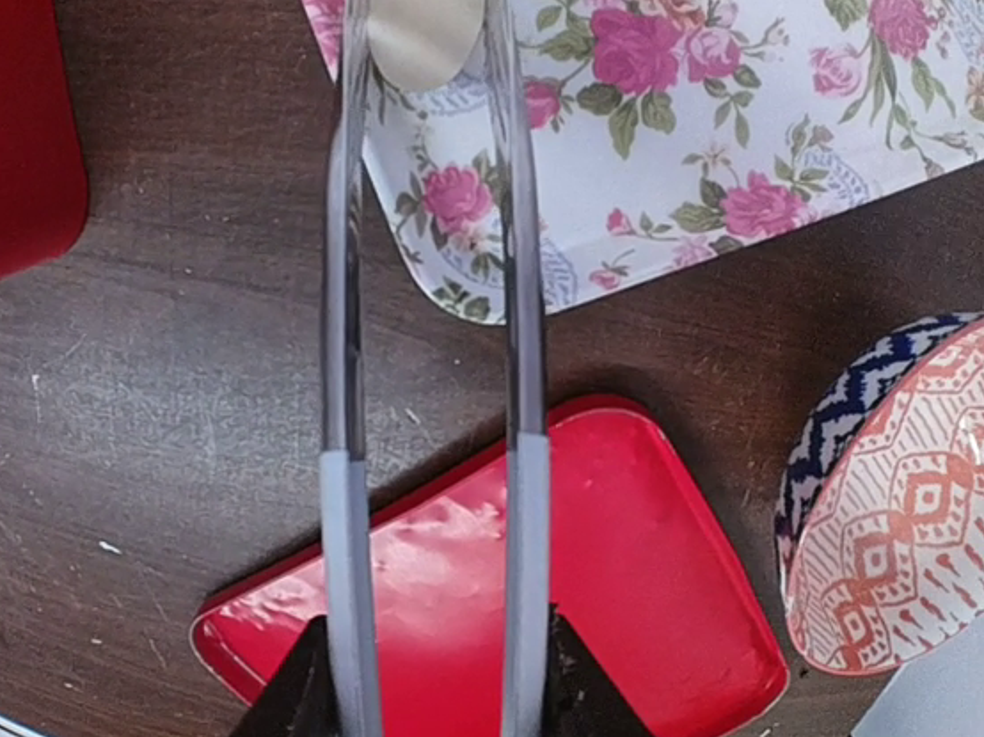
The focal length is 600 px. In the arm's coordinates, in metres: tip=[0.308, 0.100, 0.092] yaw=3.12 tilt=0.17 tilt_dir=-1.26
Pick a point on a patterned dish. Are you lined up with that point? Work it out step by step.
Patterned dish: pixel (885, 492)
Going straight down, the gripper lands at: (453, 435)
Gap right in the picture ≈ 0.151 m
Gap up in the picture ≈ -0.026 m
Picture right, in the arm's axes = (cos(yaw), sin(yaw)) = (cos(3.12), sin(3.12)) = (-1.000, 0.022)
Picture up, in the arm's axes = (-sin(yaw), cos(yaw)) = (-0.022, -1.000)
Move = gap right × picture right + gap up × picture up = 0.151 × (-1.000, 0.022) + (-0.026) × (-0.022, -1.000) = (-0.150, 0.029) m
Target = tip + move = (0.308, 0.100) + (-0.150, 0.029) = (0.158, 0.129) m
Length of the move = √((-0.150)² + 0.029²) = 0.153 m
Lined up (within 0.02 m)? 0.153 ≥ 0.02, so no
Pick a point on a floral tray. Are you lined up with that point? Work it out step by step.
Floral tray: pixel (750, 73)
Going straight down, the gripper lands at: (453, 435)
Gap right in the picture ≈ 0.082 m
Gap up in the picture ≈ 0.104 m
Picture right, in the arm's axes = (cos(yaw), sin(yaw)) = (cos(3.12), sin(3.12)) = (-1.000, 0.022)
Picture up, in the arm's axes = (-sin(yaw), cos(yaw)) = (-0.022, -1.000)
Move = gap right × picture right + gap up × picture up = 0.082 × (-1.000, 0.022) + 0.104 × (-0.022, -1.000) = (-0.084, -0.102) m
Target = tip + move = (0.308, 0.100) + (-0.084, -0.102) = (0.224, -0.002) m
Length of the move = √((-0.084)² + (-0.102)²) = 0.132 m
Lined up (within 0.02 m)? 0.132 ≥ 0.02, so no
